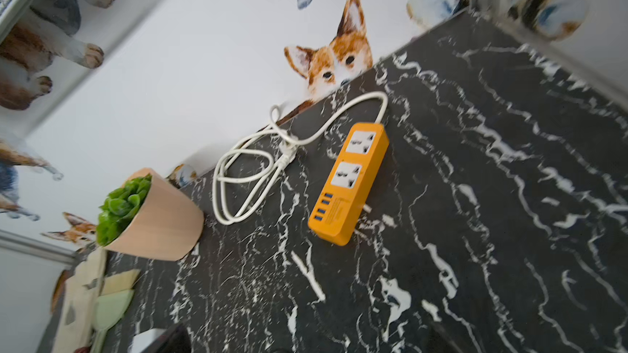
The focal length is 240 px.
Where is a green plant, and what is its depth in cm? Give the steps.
Position in the image: (122, 206)
Edge pixels: (107, 197), (134, 216)
Apparent size = √((134 − 107)² + (216 − 197)²) = 33 px
Real size ≈ 4.5 cm
Depth = focal length × real size ÷ apparent size = 240 × 4.5 ÷ 33 = 32.7 cm
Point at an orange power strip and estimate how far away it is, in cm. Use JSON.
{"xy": [349, 183], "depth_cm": 31.0}
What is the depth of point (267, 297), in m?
0.33
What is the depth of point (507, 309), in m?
0.21
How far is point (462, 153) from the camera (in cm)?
28.9
